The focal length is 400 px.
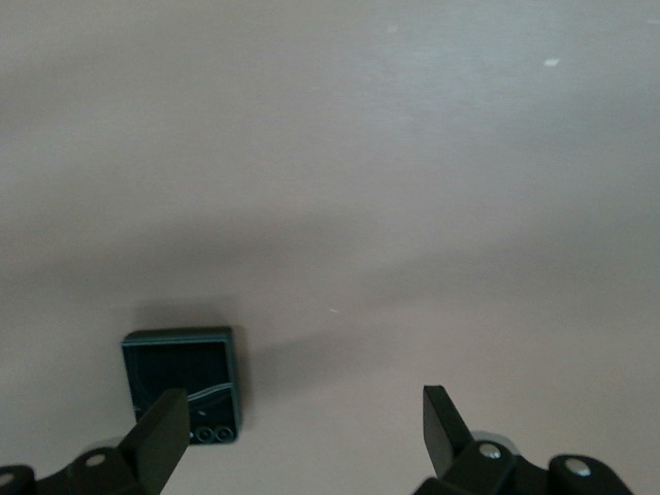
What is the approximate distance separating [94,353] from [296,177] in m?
0.189

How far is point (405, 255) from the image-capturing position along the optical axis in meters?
0.265

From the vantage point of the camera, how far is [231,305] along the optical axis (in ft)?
0.891

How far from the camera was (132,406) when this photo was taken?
0.288 metres

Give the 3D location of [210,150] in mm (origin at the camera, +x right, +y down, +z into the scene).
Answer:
(-76, -62, 250)

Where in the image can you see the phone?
(185, 384)

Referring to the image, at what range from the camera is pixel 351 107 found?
0.245 metres

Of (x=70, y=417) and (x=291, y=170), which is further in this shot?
(x=70, y=417)

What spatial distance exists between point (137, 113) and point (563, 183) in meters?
0.273

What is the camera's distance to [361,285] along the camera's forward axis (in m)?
0.269

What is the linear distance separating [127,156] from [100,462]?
0.653ft

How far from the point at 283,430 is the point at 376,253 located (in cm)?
14.9

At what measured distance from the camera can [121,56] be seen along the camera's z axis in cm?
23.8

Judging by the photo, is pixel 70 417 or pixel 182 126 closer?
pixel 182 126

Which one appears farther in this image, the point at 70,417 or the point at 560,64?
the point at 70,417

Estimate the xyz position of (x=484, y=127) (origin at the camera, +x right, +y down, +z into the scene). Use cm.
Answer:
(9.5, -7.6, 24.8)

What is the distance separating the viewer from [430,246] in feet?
0.865

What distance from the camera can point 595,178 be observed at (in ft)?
0.836
